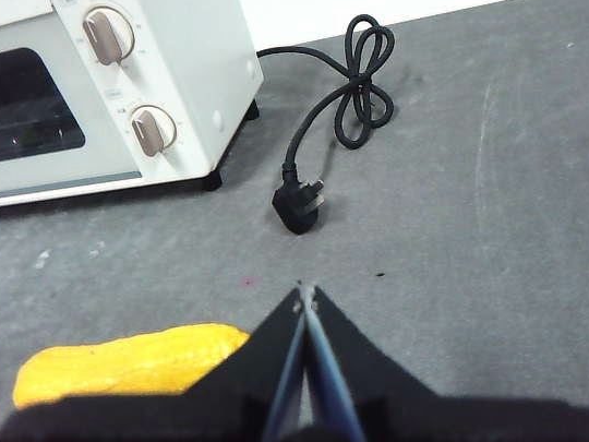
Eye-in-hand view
[request] I want to know how far point (218, 139) is from the camera.
[reply] 42.4 cm
[request] Taking depth into account, what's the distance between point (243, 133) and point (579, 281)?
[reply] 36.1 cm
[request] Camera distance of point (379, 117)?
[reply] 47.3 cm
[request] What depth does the camera see point (549, 357) at?
[reply] 23.2 cm
[request] Let me know the depth of point (243, 133).
[reply] 52.9 cm
[request] Answer this for the image: point (62, 2) closer to the camera than point (157, 190)?
[reply] yep
[request] What's the depth of point (579, 281) in this frame?
[reply] 26.2 cm
